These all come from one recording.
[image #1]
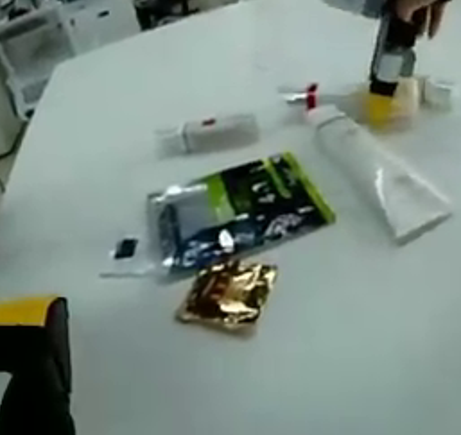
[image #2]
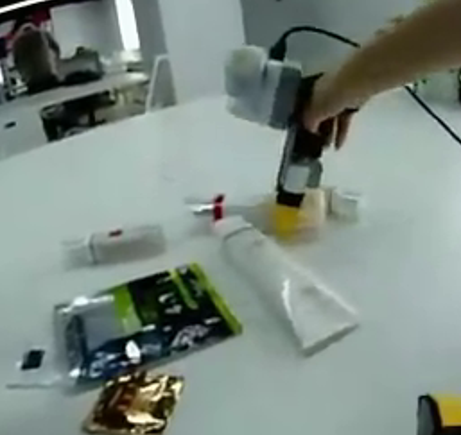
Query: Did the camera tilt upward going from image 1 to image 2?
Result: yes
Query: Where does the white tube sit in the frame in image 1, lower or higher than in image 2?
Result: higher
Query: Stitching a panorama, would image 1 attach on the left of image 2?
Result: yes
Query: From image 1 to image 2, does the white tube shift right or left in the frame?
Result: left
